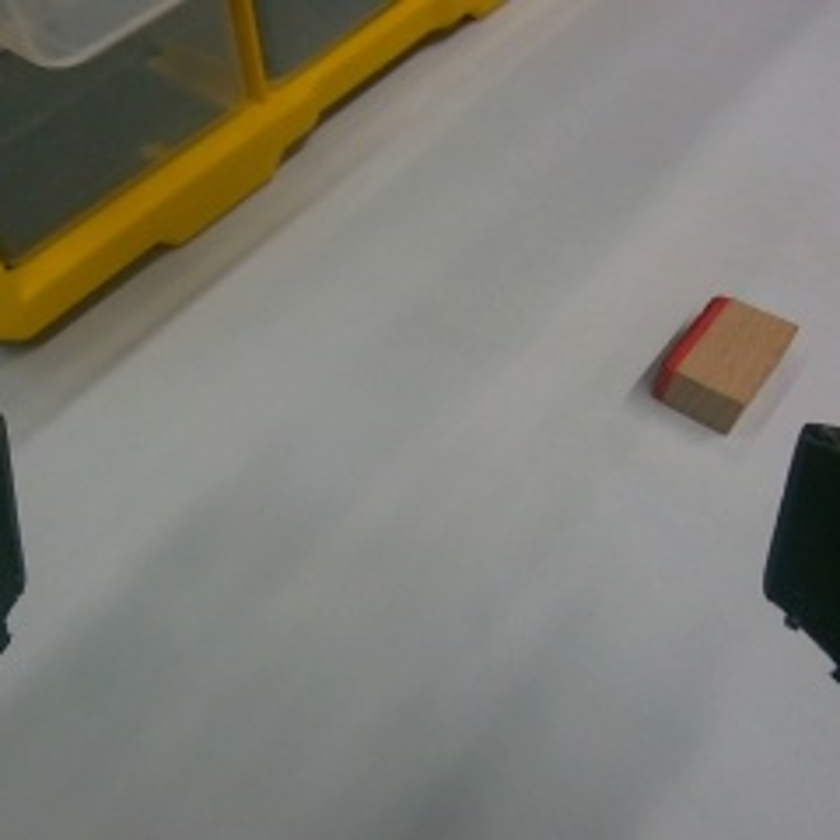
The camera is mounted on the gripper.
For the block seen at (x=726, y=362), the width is 24 millimetres.
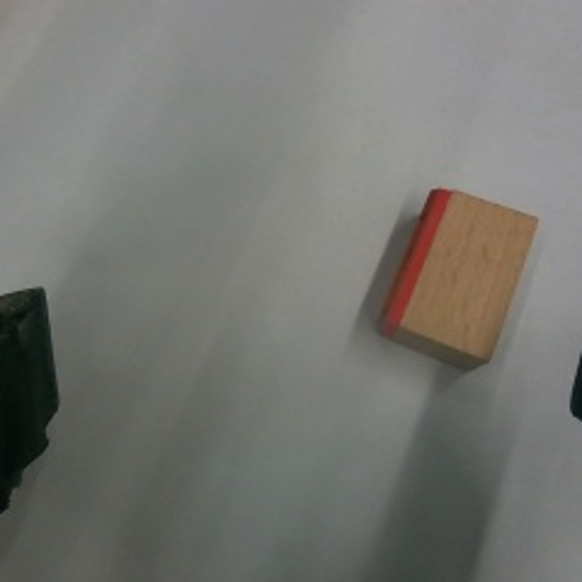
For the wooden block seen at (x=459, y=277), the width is 25 millimetres.
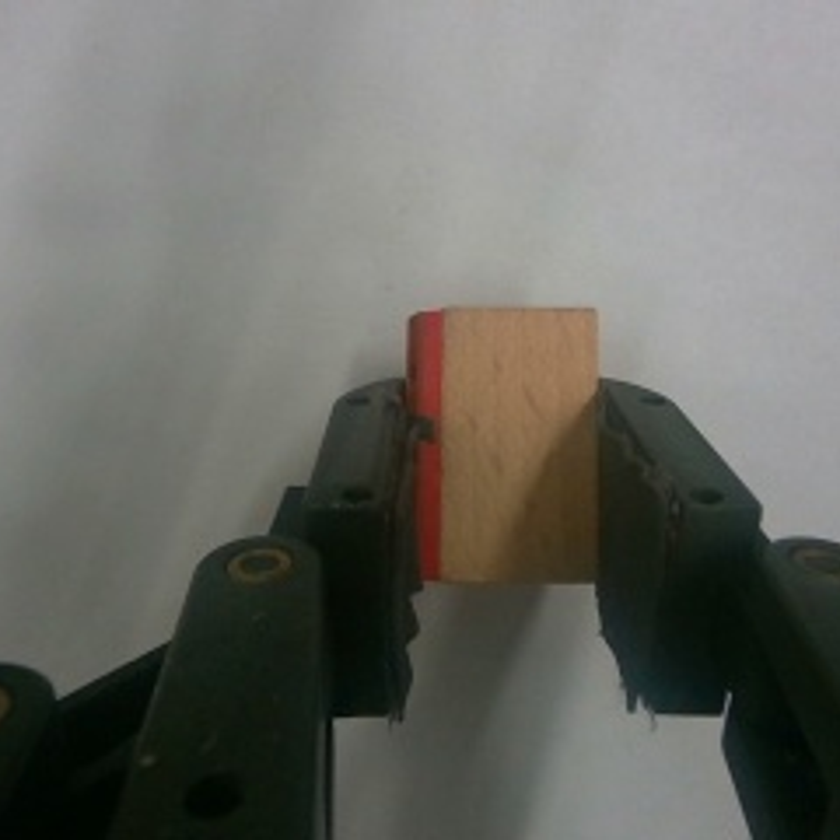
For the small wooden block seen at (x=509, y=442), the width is 20 millimetres.
